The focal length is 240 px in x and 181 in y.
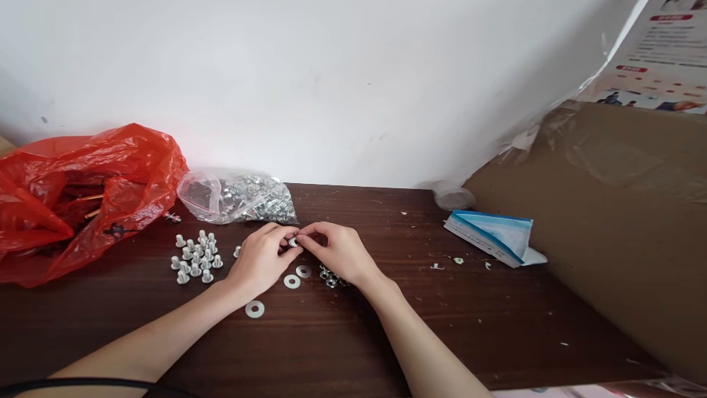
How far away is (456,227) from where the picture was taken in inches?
20.28

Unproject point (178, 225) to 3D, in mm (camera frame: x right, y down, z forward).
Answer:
(-266, 59, 312)

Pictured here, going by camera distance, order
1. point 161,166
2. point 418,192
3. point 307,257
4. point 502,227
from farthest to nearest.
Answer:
point 418,192
point 502,227
point 307,257
point 161,166

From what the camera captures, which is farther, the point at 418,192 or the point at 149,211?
the point at 418,192

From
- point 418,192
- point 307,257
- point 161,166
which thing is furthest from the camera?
point 418,192

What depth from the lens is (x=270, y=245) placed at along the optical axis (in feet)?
0.904

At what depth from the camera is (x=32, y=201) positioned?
183mm

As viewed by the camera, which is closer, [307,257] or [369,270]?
[369,270]

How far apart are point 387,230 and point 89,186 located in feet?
1.752

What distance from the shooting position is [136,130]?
9.31 inches

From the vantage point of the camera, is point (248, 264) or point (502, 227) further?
point (502, 227)

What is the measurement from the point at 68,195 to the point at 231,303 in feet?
1.193

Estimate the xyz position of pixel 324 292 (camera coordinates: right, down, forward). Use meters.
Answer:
(-0.040, 0.156, 0.319)

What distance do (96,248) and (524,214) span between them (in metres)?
0.710

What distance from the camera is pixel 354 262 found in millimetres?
299

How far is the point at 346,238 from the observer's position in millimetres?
313

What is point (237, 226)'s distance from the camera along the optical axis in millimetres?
354

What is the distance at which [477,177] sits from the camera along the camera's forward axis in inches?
24.87

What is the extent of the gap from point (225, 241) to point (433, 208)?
17.07 inches

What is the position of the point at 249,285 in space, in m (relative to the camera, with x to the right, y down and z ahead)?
(-0.110, 0.124, 0.246)

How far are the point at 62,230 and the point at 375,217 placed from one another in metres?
0.492

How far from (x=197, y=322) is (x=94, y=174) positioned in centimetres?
39.7

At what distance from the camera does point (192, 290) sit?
26.6cm
